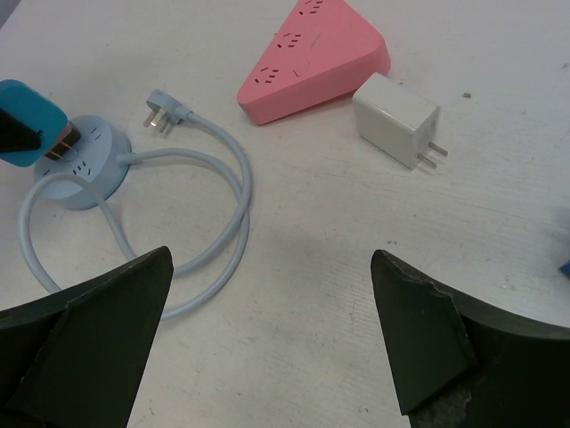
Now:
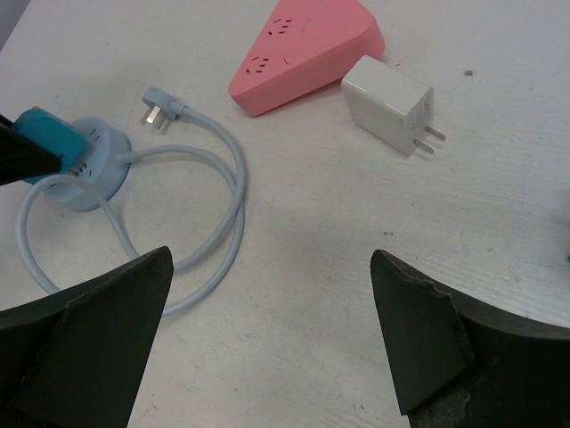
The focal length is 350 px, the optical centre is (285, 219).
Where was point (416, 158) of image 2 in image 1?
[418, 171]
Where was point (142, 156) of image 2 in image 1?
[142, 158]
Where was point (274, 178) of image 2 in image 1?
[280, 186]
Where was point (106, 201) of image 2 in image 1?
[104, 200]
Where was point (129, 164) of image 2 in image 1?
[129, 165]
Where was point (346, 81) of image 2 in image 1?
[357, 96]
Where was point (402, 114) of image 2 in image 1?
[411, 129]
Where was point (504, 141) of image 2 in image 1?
[500, 159]
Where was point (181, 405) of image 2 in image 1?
[180, 410]
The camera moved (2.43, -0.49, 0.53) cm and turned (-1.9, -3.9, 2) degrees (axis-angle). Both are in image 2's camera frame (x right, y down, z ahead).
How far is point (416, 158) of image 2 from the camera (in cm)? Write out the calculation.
In image 1: (418, 171)
Lens distortion: small
Corrected for the turn = (418, 171) rotated by (1.9, 3.9, -2) degrees = (445, 152)
Disparity in x = 445 − 416 = 29 px
Pixels from centre = 445 − 285 = 160 px
Depth = (focal length × move right − pixels from centre × move ahead) / disparity = (350 × 2.43 − 160 × 0.53) / 29 = (850.5 − 84.8) / 29 = 765.7 / 29 = 26.4 cm
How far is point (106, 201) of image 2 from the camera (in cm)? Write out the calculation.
In image 1: (104, 200)
Lens distortion: small
Corrected for the turn = (104, 200) rotated by (1.9, 3.9, -2) degrees = (132, 195)
Disparity in x = 132 − 106 = 26 px
Pixels from centre = 132 − 285 = -153 px
Depth = (focal length × move right − pixels from centre × move ahead) / disparity = (350 × 2.43 − (-153) × 0.53) / 26 = (850.5 − (-81.09)) / 26 = 931.59 / 26 = 35.8 cm
